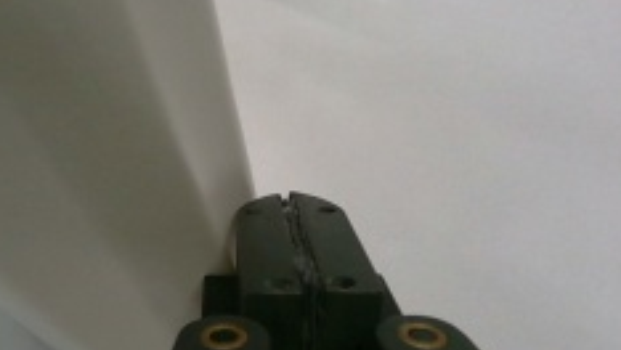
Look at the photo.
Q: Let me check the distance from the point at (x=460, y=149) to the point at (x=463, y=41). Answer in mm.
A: 39 millimetres
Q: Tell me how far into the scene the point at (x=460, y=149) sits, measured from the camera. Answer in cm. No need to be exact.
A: 16 centimetres
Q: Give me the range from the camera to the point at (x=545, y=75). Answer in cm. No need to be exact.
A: 17 centimetres
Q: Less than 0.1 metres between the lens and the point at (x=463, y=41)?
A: no
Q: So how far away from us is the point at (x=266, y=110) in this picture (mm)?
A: 165 millimetres
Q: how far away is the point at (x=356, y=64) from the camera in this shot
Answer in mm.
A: 174 millimetres
